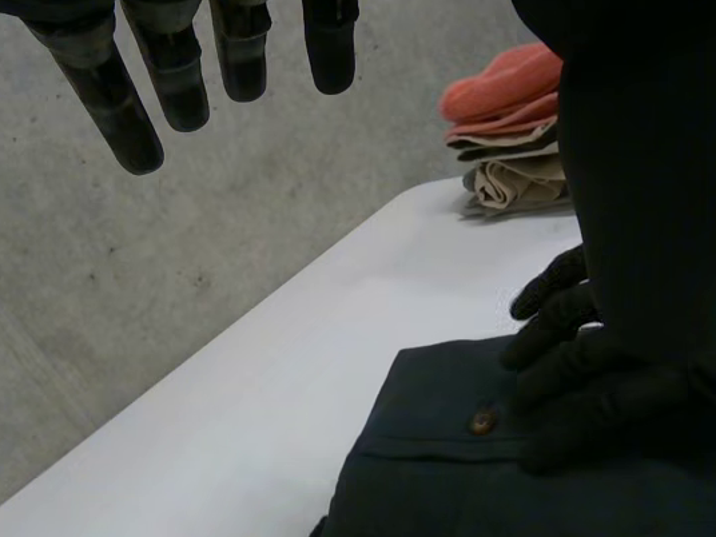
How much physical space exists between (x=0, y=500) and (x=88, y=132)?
16.38 inches

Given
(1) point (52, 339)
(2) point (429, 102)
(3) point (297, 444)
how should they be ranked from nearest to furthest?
(3) point (297, 444) → (1) point (52, 339) → (2) point (429, 102)

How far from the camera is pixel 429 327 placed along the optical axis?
47.3cm

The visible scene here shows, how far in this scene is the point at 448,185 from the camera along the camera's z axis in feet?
2.835

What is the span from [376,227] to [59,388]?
0.489 meters

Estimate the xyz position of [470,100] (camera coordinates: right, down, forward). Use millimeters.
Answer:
(130, -192, 613)

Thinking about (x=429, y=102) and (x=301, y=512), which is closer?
(x=301, y=512)

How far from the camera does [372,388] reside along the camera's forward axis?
0.425 metres

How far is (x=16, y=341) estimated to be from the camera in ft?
1.807

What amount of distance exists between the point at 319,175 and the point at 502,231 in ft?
1.145

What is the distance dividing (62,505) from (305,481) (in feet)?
0.913

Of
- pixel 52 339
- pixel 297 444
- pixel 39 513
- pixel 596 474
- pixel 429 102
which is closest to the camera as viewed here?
pixel 596 474

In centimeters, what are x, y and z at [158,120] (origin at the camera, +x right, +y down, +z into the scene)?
(-25.3, -18.6, 66.4)

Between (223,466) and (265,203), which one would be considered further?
(265,203)

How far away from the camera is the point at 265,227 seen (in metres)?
0.767

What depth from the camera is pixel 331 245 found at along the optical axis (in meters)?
0.852

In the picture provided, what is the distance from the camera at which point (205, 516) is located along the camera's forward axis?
0.367 m

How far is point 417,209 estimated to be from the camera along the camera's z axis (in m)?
0.818

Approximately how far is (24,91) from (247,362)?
0.382 m

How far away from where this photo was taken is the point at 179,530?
0.364m

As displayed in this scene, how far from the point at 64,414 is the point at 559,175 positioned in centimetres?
59.8

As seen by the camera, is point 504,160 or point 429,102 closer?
point 504,160

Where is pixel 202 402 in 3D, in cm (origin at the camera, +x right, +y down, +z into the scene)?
(-16.2, 14.0, 53.5)
